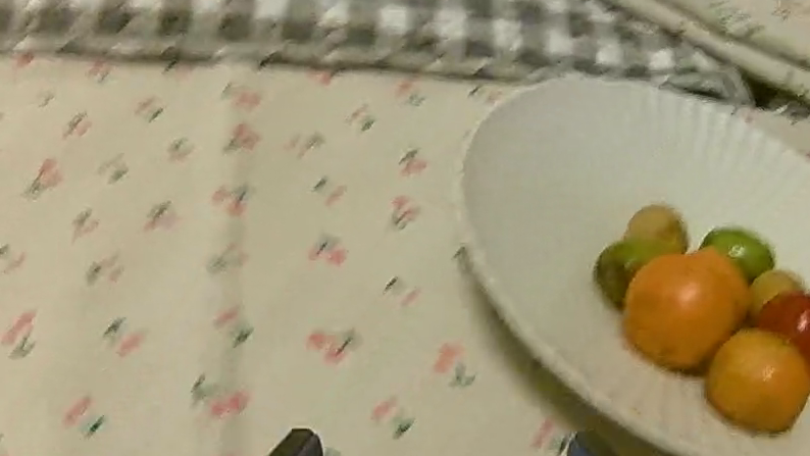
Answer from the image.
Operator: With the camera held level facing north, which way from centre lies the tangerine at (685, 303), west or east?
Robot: east
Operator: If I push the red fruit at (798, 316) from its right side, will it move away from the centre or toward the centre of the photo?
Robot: toward the centre
